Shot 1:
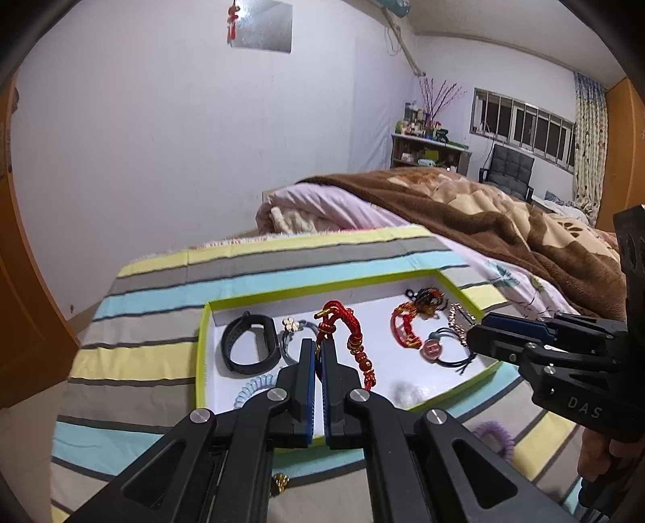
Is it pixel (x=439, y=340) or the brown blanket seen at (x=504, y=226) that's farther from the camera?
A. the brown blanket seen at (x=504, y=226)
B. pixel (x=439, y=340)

A.

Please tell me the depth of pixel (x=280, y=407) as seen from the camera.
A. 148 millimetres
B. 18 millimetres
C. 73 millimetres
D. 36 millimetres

C.

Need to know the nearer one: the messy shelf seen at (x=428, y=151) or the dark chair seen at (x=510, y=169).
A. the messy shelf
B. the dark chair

B.

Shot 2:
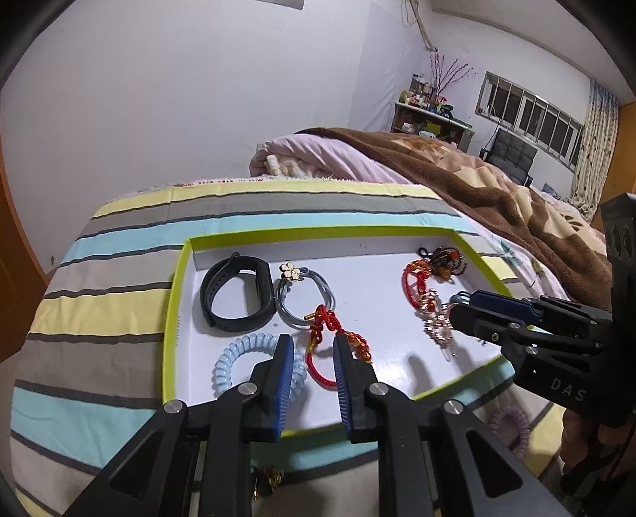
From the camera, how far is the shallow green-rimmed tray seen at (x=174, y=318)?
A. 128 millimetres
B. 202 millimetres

A.

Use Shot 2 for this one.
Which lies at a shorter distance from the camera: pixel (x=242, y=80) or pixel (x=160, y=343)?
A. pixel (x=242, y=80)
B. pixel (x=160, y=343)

B.

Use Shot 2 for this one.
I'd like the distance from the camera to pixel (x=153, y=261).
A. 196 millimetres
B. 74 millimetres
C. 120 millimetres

A.

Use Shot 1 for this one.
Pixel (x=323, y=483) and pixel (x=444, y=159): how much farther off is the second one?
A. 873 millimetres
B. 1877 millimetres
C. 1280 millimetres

B.

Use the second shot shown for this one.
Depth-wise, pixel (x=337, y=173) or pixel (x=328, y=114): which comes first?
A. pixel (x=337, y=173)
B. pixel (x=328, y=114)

A.

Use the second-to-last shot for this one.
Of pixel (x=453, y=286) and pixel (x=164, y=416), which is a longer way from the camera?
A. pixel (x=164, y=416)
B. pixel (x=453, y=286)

B.

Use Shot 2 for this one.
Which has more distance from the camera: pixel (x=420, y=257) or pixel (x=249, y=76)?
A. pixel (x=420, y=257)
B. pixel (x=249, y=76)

B.

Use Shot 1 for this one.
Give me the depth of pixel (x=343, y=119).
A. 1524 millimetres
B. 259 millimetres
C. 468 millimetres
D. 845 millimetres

A.

